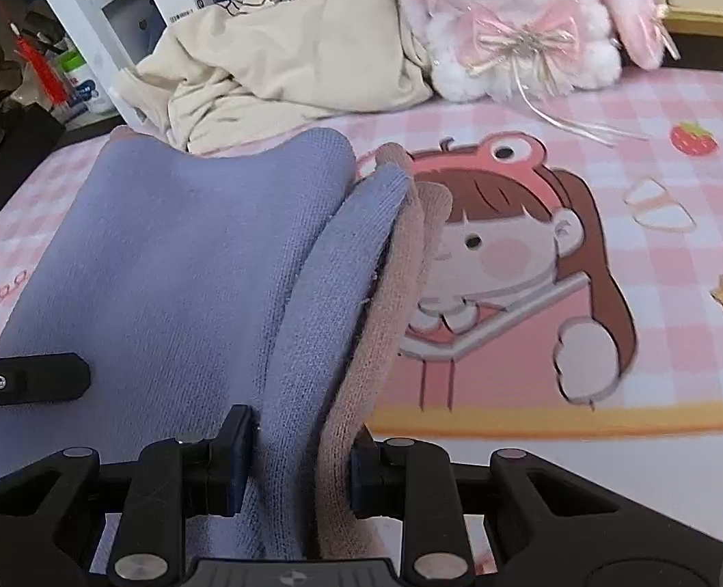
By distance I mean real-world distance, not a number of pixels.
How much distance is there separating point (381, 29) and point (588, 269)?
0.835 ft

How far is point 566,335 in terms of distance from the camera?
238 mm

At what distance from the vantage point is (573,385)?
0.22 metres

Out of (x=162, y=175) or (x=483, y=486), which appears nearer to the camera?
(x=483, y=486)

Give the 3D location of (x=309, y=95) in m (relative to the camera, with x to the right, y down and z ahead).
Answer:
(-0.041, -0.170, 0.414)

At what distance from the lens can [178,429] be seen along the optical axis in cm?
13.9

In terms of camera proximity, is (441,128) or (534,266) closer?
(534,266)

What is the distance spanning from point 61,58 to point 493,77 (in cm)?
58.2

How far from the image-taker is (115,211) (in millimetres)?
190

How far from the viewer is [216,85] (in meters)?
0.44

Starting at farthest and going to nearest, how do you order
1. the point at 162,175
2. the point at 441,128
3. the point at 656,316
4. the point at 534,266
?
1. the point at 441,128
2. the point at 534,266
3. the point at 656,316
4. the point at 162,175

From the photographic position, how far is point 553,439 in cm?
20.8

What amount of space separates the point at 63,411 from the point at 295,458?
0.10 meters

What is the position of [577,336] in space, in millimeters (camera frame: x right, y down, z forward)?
(107, 21, 236)

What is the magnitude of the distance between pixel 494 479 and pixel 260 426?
2.25 inches

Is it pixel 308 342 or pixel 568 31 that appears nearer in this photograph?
pixel 308 342

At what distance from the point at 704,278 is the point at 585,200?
89mm

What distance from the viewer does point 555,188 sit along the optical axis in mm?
302

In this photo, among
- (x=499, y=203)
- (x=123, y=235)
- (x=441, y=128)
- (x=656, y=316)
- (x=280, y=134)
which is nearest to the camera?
(x=123, y=235)

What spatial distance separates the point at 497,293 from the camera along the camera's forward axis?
0.868 feet

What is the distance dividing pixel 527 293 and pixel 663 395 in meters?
0.09

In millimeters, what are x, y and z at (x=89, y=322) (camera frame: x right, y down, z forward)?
(-98, 10, 166)

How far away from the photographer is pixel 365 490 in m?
0.09
